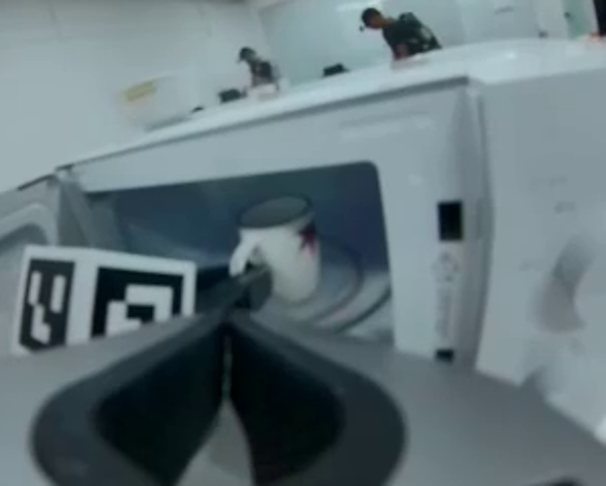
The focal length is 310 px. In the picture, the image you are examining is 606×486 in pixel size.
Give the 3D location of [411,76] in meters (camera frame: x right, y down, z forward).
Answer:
(0.051, -0.070, 0.122)

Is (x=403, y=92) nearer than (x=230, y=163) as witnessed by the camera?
Yes

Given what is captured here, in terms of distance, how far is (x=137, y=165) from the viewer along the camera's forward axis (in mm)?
201

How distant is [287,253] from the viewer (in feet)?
0.94

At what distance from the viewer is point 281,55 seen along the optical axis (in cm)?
478.3

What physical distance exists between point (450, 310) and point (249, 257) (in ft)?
0.57

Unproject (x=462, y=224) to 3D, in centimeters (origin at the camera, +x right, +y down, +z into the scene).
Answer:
(7.8, -0.6, 15.0)

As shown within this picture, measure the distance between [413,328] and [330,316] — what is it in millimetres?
122

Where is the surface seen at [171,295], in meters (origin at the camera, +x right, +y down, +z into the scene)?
(-0.068, 0.030, 0.155)

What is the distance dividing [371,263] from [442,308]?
7.36 inches

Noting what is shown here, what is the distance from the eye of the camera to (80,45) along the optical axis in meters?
2.12

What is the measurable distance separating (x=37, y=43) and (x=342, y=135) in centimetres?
341.6

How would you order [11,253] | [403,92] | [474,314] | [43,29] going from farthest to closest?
[43,29], [11,253], [474,314], [403,92]

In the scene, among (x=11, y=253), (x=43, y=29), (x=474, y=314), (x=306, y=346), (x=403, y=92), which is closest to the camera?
(x=306, y=346)

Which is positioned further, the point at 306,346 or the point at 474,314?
the point at 474,314

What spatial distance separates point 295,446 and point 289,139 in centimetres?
13.0

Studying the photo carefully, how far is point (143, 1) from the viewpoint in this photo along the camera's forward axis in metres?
2.63

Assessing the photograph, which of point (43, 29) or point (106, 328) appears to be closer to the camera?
point (106, 328)

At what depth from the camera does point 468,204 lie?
0.14 metres

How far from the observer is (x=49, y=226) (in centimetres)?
22.9

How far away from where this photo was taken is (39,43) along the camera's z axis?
176.3 cm

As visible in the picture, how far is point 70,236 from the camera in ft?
0.82

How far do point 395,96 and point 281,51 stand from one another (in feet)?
18.66
